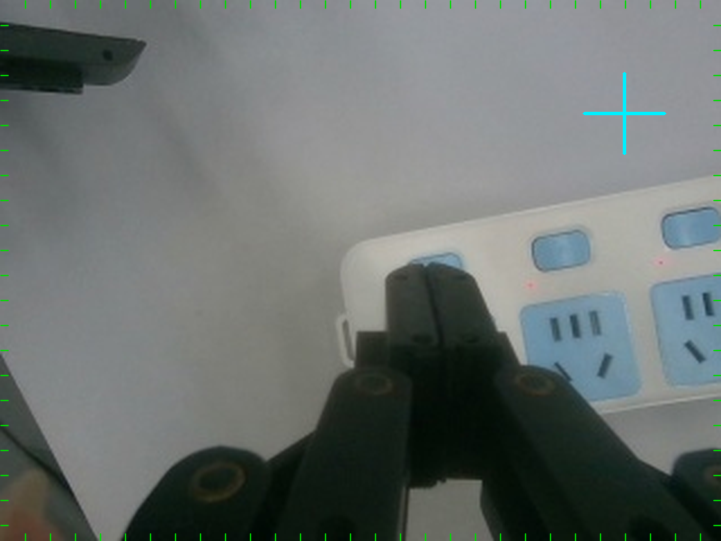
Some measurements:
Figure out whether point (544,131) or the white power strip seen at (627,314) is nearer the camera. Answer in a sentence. Pretty sure it's the white power strip seen at (627,314).
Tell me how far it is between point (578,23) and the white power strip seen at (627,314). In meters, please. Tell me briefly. Best guess: 0.11 meters.
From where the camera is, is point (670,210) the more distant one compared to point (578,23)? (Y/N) N
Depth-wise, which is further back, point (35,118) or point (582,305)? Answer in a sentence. Point (35,118), it's more distant.
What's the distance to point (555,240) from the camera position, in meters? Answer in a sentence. I'd estimate 0.16 meters.
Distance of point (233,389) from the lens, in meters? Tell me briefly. Roughly 0.20 meters from the viewpoint.
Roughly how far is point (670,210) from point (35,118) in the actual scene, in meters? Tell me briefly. 0.25 meters or so.
